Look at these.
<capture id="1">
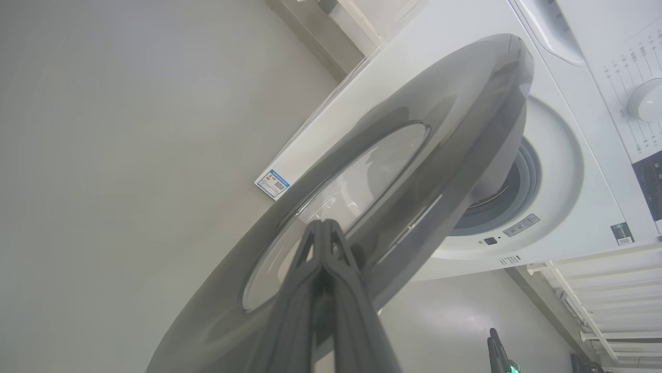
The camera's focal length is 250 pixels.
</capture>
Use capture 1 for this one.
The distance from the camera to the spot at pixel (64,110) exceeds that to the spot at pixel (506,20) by 25.5 cm.
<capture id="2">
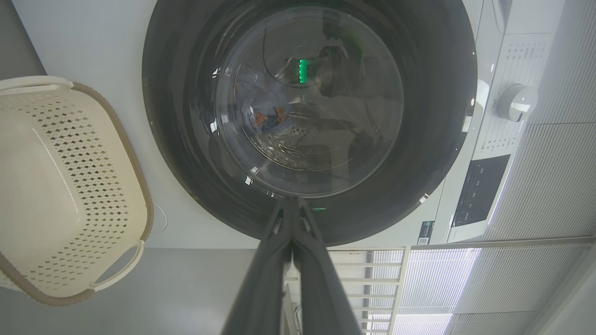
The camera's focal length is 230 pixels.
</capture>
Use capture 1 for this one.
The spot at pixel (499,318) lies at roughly 144.6 cm from the camera.
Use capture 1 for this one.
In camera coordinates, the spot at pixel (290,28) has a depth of 119.5 cm.
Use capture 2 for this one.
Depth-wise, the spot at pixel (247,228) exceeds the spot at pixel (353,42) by 10.6 cm.
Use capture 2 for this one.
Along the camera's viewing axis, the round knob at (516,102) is 32.8 cm out.
